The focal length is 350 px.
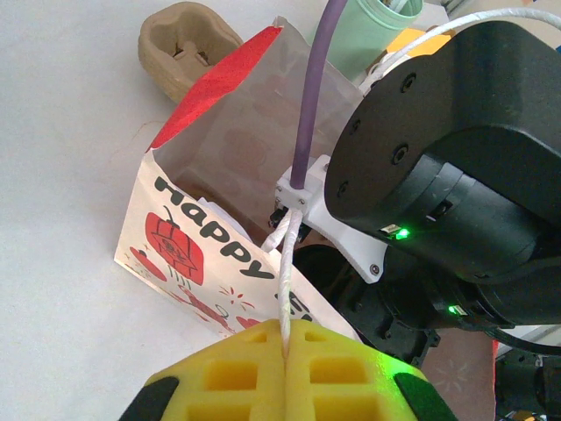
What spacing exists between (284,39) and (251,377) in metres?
0.177

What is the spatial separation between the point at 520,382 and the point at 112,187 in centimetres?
59.7

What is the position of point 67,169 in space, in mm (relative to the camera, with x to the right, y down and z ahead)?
(-224, -42, 359)

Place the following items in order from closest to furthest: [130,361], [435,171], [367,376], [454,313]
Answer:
[367,376] → [435,171] → [454,313] → [130,361]

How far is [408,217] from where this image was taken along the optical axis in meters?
0.095

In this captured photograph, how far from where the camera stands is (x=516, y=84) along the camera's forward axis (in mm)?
78

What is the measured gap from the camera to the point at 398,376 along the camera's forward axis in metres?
0.063

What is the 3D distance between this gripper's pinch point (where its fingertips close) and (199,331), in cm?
30.4

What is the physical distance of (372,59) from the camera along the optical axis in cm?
50.9

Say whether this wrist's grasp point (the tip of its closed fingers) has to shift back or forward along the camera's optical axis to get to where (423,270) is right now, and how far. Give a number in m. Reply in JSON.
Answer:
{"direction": "forward", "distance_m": 0.078}

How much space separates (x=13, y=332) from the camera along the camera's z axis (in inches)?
11.91

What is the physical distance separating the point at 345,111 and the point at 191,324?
27.6cm

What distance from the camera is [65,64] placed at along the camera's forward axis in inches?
15.31

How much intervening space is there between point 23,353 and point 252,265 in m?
0.280

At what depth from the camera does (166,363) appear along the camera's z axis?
34.7cm

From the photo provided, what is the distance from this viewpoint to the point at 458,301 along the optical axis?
0.157 metres

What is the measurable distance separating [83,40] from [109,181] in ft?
0.589

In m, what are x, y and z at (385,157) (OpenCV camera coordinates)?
(0.031, -0.015, 0.101)

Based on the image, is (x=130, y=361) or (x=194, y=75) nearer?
(x=130, y=361)

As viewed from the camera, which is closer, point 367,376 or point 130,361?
point 367,376

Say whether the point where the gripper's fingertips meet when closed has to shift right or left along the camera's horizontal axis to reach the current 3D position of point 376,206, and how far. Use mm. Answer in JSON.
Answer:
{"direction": "right", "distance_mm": 25}

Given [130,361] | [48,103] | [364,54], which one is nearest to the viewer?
[130,361]

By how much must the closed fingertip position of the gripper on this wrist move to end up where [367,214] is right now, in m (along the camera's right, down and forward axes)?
(0.024, -0.034, 0.008)

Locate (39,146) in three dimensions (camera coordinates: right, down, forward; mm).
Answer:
(-251, -65, 353)

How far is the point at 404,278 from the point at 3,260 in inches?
13.67

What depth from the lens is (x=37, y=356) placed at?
0.305 meters

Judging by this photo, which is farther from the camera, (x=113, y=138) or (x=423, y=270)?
(x=113, y=138)
